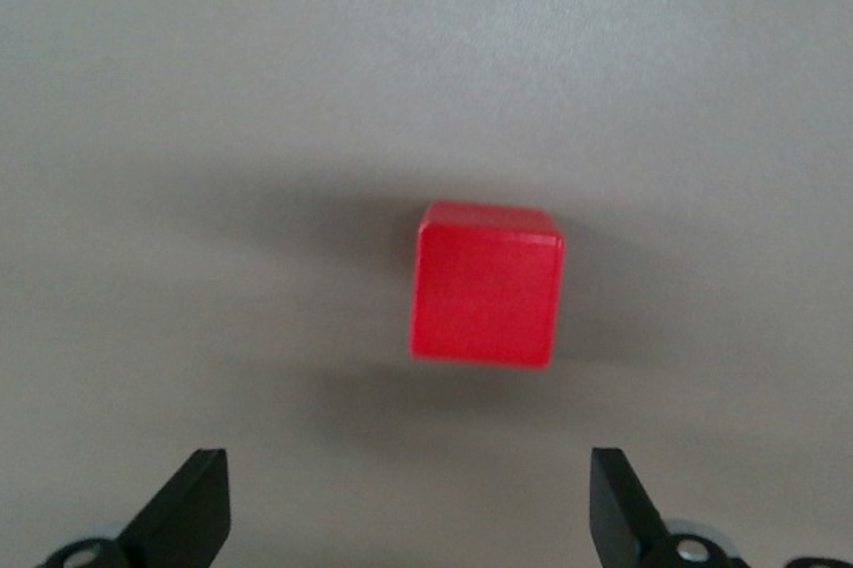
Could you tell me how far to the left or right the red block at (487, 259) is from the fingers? About 2.3 cm right, I think.
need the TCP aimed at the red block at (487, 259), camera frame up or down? Go up.
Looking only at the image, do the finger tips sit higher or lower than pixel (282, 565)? In the image, the finger tips appear higher than pixel (282, 565).
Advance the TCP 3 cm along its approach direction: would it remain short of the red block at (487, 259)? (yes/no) yes
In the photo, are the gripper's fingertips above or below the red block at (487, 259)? In the photo, the gripper's fingertips are below the red block at (487, 259).
